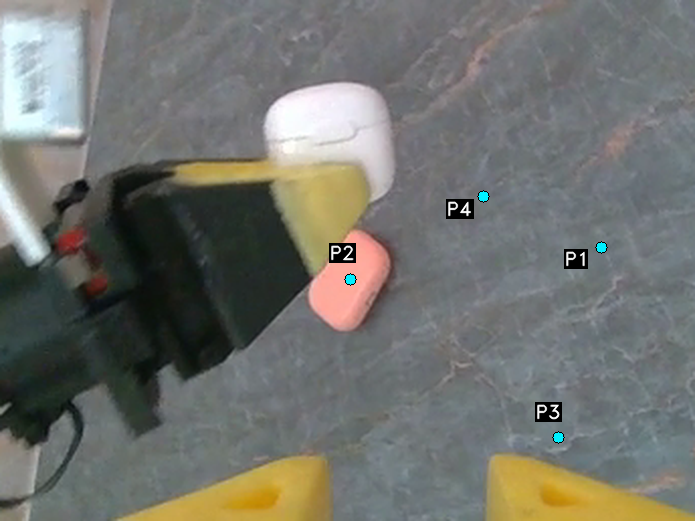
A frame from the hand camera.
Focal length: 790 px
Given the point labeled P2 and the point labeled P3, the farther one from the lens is the point labeled P2.
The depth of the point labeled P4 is 45.4 cm.
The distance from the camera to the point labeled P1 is 39.9 cm.
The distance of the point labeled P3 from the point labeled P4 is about 14.0 cm.
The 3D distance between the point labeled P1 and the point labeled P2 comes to 15.7 cm.
